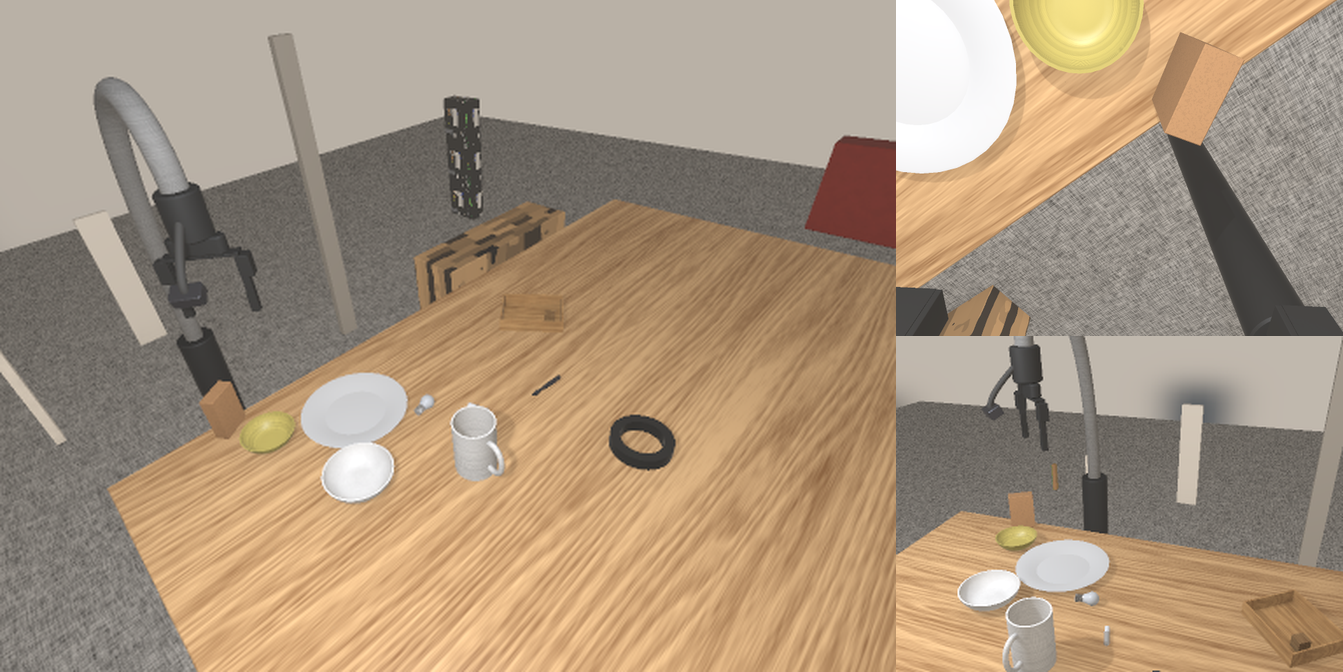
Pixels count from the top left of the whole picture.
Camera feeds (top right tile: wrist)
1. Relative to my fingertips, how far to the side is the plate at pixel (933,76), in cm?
left 17.2
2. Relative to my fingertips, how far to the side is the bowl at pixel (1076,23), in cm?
left 3.5
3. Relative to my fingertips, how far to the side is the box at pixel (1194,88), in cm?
right 5.3
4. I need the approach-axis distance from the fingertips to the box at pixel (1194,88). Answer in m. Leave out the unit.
0.156
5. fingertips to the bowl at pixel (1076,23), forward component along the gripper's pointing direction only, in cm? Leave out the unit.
24.9
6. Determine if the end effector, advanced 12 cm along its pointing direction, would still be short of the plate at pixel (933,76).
yep
